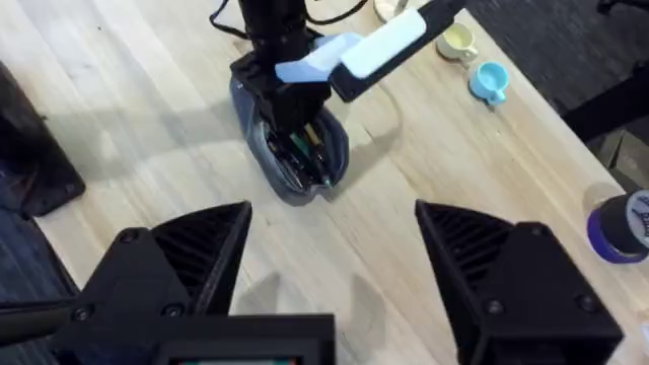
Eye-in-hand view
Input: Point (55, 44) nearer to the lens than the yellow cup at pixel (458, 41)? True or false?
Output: true
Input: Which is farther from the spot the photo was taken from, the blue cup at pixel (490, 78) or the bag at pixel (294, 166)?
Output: blue cup
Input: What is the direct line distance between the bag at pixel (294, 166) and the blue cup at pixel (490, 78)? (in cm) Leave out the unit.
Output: 37.5
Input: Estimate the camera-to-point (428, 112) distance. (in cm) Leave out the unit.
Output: 62.1
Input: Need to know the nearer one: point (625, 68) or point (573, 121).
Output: point (573, 121)
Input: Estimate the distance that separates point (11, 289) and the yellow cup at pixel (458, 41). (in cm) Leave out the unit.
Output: 150.6
